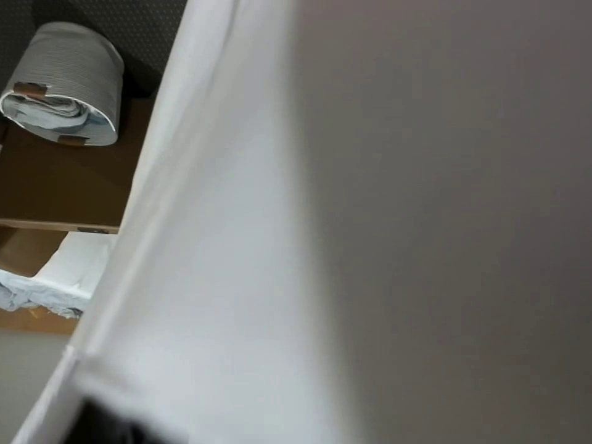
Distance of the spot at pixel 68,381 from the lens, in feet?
Around 0.3 ft.
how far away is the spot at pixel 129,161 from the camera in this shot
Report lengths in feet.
Around 5.6 ft.
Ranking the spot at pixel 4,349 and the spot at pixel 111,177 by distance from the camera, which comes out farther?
The spot at pixel 4,349.
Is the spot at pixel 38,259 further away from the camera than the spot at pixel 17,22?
Yes.
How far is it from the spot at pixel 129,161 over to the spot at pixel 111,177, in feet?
Around 0.3 ft.
